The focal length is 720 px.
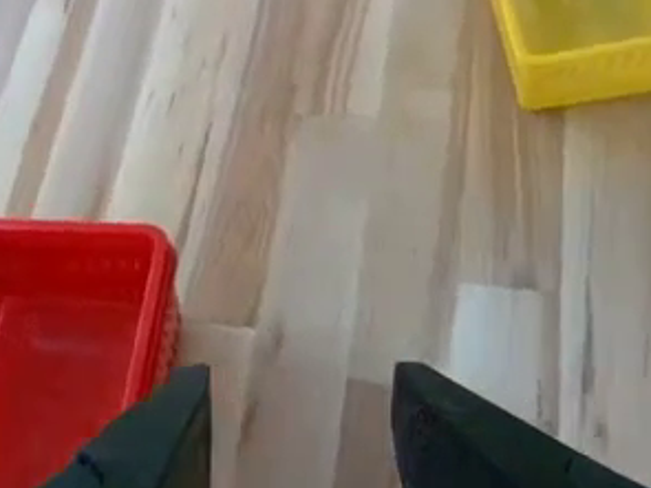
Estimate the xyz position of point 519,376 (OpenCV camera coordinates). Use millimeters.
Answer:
(82, 57, 312)

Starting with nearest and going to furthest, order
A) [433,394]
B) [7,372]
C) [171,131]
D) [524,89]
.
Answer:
[433,394]
[7,372]
[524,89]
[171,131]

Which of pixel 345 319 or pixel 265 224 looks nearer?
pixel 345 319

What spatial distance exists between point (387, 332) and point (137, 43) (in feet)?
0.754

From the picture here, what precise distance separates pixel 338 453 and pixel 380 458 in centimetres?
1.8

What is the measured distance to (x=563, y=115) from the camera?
365 millimetres

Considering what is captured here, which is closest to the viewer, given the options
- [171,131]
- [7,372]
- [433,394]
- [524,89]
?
[433,394]

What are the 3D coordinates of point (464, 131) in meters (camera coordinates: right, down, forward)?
(0.068, -0.055, 0.368)

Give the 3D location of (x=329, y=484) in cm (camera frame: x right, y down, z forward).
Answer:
(0.1, 10.2, 30.0)

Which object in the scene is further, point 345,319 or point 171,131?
point 171,131

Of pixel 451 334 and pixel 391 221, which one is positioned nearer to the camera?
pixel 451 334

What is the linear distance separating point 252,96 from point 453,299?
0.156 meters

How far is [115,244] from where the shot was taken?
0.289 metres

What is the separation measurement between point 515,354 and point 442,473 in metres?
0.241

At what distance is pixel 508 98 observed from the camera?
373 mm

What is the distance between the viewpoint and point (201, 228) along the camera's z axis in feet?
1.181

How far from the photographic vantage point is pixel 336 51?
39.8 centimetres

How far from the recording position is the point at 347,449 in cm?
30.6

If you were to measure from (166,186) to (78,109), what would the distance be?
0.081 m

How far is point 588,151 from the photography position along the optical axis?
1.164 feet

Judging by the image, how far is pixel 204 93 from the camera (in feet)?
1.300

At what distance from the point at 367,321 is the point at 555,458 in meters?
0.255

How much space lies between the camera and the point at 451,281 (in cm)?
33.4
